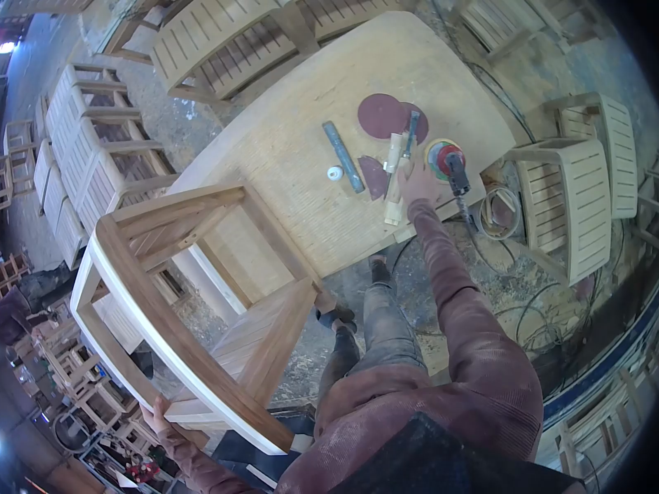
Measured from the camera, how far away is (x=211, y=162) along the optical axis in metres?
0.692

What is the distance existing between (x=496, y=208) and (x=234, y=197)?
935 millimetres

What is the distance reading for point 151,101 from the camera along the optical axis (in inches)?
41.55

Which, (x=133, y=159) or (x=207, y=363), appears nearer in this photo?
(x=207, y=363)

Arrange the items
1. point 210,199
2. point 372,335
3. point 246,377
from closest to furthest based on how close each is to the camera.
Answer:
point 246,377, point 210,199, point 372,335

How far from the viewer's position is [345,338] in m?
1.029

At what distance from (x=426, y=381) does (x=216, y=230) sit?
2.402 feet

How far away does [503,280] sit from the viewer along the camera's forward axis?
109.7 centimetres

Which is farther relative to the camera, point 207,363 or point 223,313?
point 223,313

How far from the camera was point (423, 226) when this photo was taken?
1.525 feet

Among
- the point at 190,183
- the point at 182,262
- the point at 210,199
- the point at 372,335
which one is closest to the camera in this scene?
the point at 210,199

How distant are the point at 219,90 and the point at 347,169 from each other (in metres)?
0.778

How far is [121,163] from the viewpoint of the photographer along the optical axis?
1.049 metres

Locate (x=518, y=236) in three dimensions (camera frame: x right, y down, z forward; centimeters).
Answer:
(96.6, -5.5, 101.9)

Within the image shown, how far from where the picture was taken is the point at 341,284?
1.237 meters

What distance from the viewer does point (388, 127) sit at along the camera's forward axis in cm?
57.3

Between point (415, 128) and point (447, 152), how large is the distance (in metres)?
0.112

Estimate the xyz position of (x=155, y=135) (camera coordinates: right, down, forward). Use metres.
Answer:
(-0.987, -0.665, 1.115)

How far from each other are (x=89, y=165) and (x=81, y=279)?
0.982 metres

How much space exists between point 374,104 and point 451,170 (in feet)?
0.810

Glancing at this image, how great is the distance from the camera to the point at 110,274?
0.228m

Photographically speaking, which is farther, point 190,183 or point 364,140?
point 190,183

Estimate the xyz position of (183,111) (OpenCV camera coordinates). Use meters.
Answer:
(-0.762, -0.748, 1.060)
